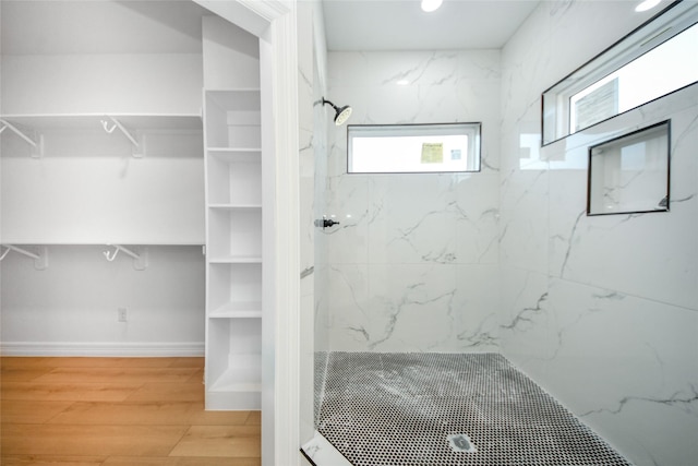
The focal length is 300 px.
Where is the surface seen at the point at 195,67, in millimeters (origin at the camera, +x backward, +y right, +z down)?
(-2430, -1238, -1339)

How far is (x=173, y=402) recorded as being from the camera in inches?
72.1

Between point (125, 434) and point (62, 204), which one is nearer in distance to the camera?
point (125, 434)

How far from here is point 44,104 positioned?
2457 mm

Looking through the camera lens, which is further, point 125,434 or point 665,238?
point 125,434

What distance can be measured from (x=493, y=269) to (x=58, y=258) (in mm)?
3538

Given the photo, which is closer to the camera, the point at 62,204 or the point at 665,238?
the point at 665,238

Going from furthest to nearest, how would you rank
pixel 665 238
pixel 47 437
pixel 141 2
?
1. pixel 141 2
2. pixel 47 437
3. pixel 665 238

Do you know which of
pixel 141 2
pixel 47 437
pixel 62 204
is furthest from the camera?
pixel 62 204

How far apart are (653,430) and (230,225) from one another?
233 cm

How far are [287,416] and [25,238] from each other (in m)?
2.83

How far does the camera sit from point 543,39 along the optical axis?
1828 mm

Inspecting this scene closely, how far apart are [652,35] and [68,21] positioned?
329cm

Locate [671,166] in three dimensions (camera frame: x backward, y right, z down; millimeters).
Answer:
(-1089, 1167, -241)

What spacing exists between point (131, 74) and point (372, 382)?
2953 millimetres

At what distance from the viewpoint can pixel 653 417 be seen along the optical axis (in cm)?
114

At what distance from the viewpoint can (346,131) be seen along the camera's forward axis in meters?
2.35

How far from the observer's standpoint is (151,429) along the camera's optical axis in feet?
5.18

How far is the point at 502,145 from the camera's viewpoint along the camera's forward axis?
2268 millimetres

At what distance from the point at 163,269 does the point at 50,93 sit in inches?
66.3

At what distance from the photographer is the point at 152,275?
2.51 metres

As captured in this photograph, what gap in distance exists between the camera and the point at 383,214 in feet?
7.68

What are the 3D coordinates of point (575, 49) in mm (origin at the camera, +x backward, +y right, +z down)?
(-1577, 1187, -961)
